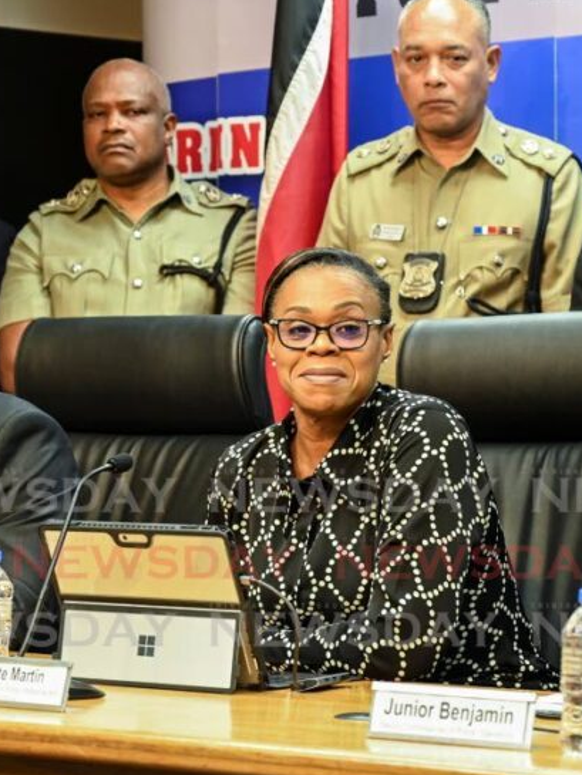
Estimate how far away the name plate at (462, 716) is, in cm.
193.3
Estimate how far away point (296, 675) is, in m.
2.510
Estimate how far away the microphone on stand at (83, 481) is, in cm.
248.4
